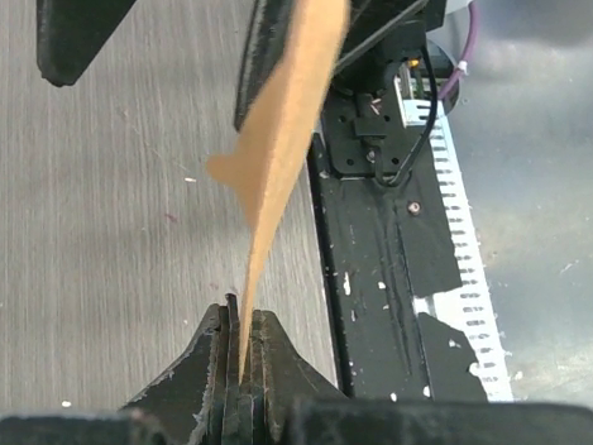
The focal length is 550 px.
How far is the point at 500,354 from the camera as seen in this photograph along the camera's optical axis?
441 millimetres

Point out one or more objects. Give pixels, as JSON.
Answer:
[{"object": "filter", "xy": [290, 111]}]

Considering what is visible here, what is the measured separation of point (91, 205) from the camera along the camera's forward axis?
40.0 centimetres

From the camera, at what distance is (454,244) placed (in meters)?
0.465

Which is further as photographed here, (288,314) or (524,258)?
(524,258)

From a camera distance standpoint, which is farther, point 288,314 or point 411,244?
point 411,244

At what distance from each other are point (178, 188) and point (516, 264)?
0.947ft

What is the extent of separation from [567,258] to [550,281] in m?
0.029

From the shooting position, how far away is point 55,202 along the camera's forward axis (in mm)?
394

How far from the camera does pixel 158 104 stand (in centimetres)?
44.4

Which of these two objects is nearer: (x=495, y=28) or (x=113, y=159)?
(x=113, y=159)

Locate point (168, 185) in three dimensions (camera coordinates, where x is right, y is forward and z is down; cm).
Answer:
(-10.0, 42.2, -2.9)

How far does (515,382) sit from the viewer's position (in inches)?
17.17

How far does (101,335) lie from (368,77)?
0.288 metres

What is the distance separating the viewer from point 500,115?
0.527 m

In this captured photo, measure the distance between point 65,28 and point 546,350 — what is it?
16.70 inches

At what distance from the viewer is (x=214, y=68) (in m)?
0.470

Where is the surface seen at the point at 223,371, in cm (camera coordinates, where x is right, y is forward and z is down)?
(-1.3, 9.4, 2.6)
